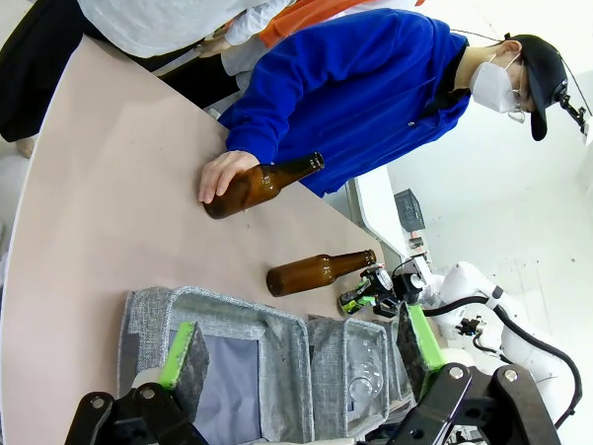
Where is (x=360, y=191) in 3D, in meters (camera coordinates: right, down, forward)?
(0.251, -0.120, 1.379)

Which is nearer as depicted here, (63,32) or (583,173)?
(63,32)

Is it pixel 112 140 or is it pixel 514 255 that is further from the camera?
pixel 514 255

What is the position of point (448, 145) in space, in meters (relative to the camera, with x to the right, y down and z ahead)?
(1.195, -0.607, 2.589)

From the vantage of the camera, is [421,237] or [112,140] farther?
[421,237]

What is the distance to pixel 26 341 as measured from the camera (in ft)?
0.81

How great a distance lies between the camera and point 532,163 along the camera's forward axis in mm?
2692

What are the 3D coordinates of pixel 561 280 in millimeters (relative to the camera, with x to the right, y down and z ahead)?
(2585, 555, 2754)

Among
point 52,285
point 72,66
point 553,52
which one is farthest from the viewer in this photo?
point 553,52

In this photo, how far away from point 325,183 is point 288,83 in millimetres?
345

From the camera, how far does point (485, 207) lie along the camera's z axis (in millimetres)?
3406

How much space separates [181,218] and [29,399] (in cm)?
31.4

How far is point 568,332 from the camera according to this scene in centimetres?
257.5

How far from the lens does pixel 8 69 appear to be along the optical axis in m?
0.44

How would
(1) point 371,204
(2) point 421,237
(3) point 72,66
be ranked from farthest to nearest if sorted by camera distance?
(2) point 421,237
(1) point 371,204
(3) point 72,66

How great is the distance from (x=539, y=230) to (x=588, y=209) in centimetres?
61.4

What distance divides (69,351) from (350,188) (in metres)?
1.24

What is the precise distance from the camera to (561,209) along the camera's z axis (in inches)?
114.51

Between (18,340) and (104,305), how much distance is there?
0.360 ft

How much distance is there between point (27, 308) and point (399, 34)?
718mm

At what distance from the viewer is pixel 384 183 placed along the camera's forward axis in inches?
70.95

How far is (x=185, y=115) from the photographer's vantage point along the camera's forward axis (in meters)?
0.55

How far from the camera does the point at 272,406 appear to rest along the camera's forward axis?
501mm
